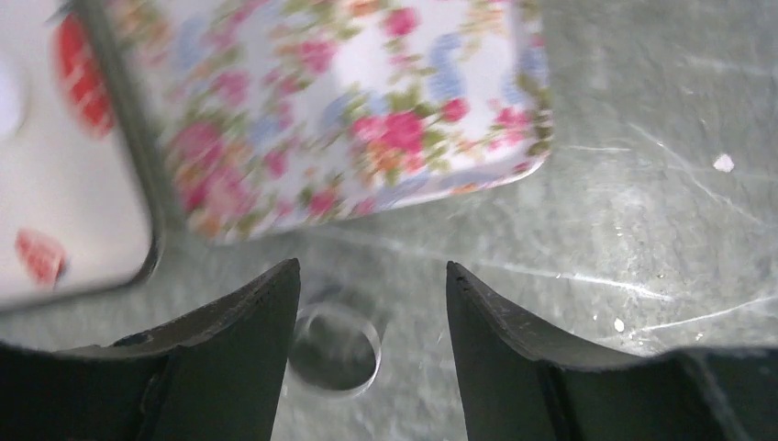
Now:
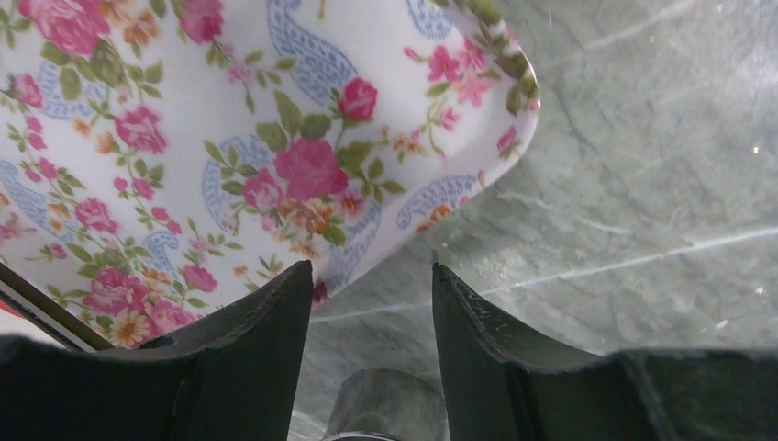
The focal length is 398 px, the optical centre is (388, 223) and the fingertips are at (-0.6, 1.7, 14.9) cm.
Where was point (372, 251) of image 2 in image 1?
[411, 196]
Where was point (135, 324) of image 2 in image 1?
[195, 174]
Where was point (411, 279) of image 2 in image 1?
[415, 231]
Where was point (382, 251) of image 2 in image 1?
[421, 198]
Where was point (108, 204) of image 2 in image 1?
[252, 83]
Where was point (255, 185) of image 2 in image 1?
[364, 124]
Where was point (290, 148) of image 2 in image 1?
[401, 115]
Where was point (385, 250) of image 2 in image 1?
[424, 198]
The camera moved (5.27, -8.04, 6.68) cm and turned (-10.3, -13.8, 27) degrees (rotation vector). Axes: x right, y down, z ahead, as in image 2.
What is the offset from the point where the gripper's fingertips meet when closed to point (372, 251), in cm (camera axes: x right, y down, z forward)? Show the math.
Match in image 1: (411, 196)
Lens distortion: small
With the camera's turn undone = (411, 196) rotated by (10.3, 13.8, -27) degrees = (476, 91)
Parallax in y = 91 - 251 = -160 px
Pixels from centre = 91 - 223 = -132 px
Depth = (focal length * move down - pixels from centre * move ahead) / parallax = (398 * (-8.04) - (-132) * 6.68) / (-160) = (-3199.92 - (-881.76)) / (-160) = -2318.16 / (-160) = 14.5 cm
Right of the camera = (x - centre x) * depth / focal length = (372 - 388) * 14.5 / 398 = -0.6 cm
Down from the camera = (y - centre y) * depth / focal length = (251 - 223) * 14.5 / 398 = 1.0 cm
Offset = (right, down, depth) - fingertips = (-0.6, 1.0, 14.5) - (-0.6, 1.7, 14.9) = (0.0, -0.7, -0.4) cm
Would closing now pinch that exact spot? yes
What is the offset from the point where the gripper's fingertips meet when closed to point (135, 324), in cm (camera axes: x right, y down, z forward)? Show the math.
Match in image 1: (195, 174)
Lens distortion: small
With the camera's turn undone = (195, 174) rotated by (10.3, 13.8, -27) degrees = (281, 176)
Parallax in y = 176 - 324 = -148 px
Pixels from centre = 176 - 223 = -47 px
Depth = (focal length * move down - pixels from centre * move ahead) / parallax = (398 * (-8.04) - (-47) * 6.68) / (-148) = (-3199.92 - (-313.96)) / (-148) = -2885.96 / (-148) = 19.5 cm
Right of the camera ~ -12.6 cm
Down from the camera ~ 5.0 cm
Offset = (right, down, depth) - fingertips = (-12.6, 5.0, 19.5) - (-0.6, 1.7, 14.9) = (-12.0, 3.3, 4.6) cm
Would closing now pinch that exact spot? no
